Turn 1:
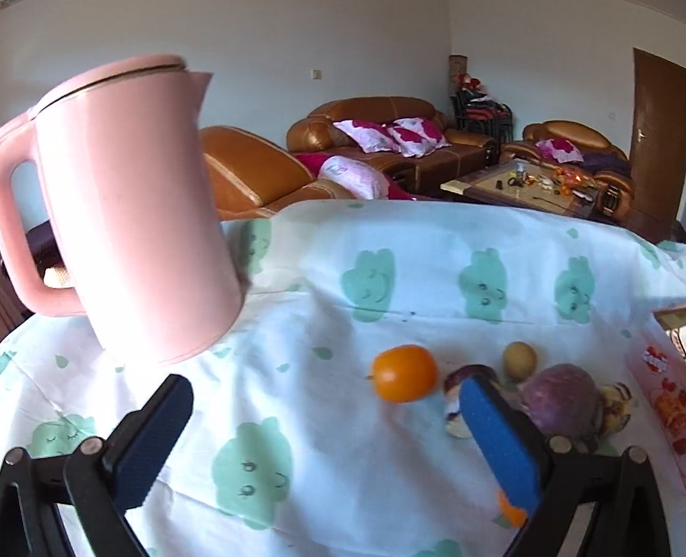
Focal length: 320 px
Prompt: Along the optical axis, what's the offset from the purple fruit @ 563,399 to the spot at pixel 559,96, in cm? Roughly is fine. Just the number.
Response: 275

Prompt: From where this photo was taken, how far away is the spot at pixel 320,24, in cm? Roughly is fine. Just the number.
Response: 217

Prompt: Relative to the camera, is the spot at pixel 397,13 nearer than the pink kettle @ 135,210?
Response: Nope

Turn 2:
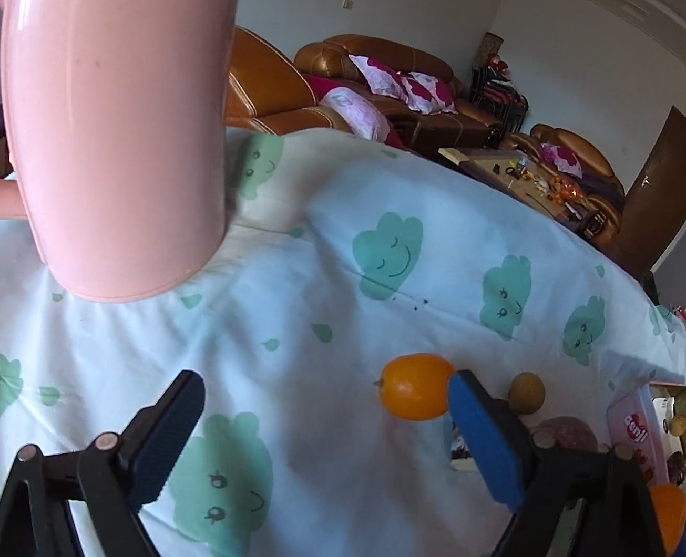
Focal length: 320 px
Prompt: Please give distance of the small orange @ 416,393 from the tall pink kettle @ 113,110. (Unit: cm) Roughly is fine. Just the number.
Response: 18

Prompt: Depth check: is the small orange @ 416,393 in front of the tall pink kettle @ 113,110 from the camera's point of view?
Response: Nope

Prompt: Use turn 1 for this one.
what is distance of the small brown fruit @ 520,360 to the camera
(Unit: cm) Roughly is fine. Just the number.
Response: 18

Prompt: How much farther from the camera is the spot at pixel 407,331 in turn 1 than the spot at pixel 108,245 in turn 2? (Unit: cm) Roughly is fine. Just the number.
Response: 11

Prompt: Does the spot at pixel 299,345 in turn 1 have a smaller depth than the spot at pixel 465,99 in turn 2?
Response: Yep

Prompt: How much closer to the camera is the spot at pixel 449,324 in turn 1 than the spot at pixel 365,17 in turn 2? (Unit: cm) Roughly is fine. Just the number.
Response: 183

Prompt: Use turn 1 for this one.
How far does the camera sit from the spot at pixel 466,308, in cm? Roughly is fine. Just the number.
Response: 25

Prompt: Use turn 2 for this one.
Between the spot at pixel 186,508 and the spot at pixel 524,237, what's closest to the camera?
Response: spot at pixel 186,508

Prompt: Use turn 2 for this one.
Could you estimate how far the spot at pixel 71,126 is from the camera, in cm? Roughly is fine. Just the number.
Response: 8

